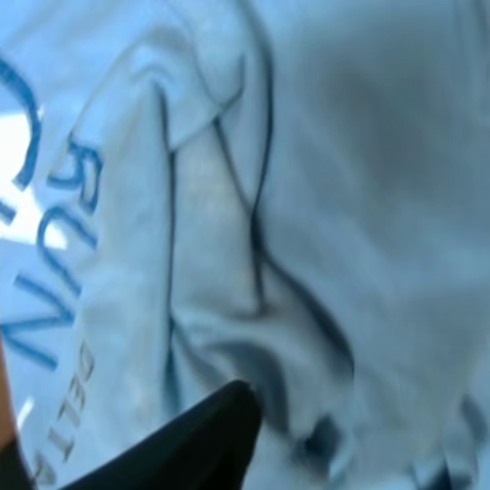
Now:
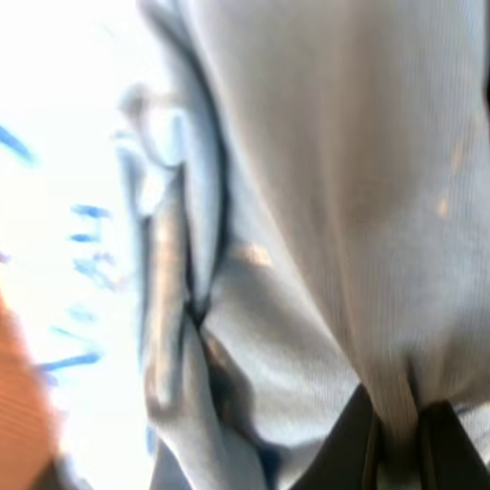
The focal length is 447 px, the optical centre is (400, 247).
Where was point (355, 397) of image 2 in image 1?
on the gripper
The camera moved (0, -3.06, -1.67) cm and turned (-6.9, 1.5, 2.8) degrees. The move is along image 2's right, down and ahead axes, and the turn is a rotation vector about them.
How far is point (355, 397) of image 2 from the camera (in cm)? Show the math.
In image 1: it moves with the camera, so can't triangulate
Depth by eye ≈ 8.4 cm
